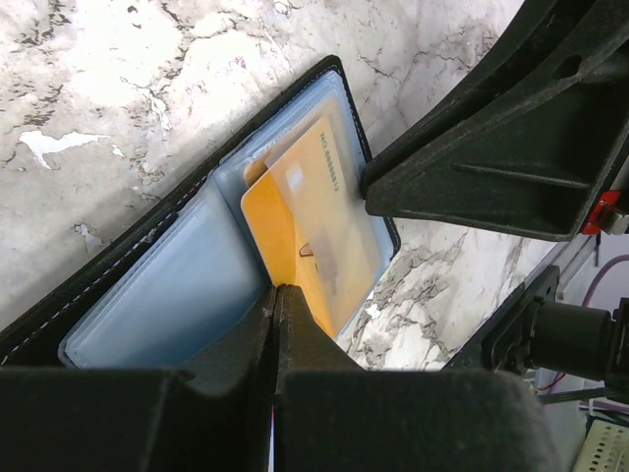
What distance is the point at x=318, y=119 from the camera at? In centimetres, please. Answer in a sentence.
The point at x=318, y=119 lies at roughly 16.3cm from the camera.
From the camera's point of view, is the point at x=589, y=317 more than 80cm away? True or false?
False
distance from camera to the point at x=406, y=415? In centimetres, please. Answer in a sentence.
Measured from the camera, the point at x=406, y=415 is 3.2cm away.
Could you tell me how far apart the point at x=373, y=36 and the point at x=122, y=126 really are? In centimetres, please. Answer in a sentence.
From the point at x=373, y=36 to the point at x=122, y=126 it is 13.3cm.
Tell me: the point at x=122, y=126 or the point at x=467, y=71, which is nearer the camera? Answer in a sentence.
Of the point at x=122, y=126 and the point at x=467, y=71, nearest the camera position is the point at x=122, y=126.
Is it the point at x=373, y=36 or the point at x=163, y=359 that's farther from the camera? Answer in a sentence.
Out of the point at x=373, y=36 and the point at x=163, y=359, the one further from the camera is the point at x=373, y=36.
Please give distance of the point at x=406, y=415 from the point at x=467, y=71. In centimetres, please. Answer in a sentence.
A straight line from the point at x=406, y=415 to the point at x=467, y=71 would be 29.0cm long.
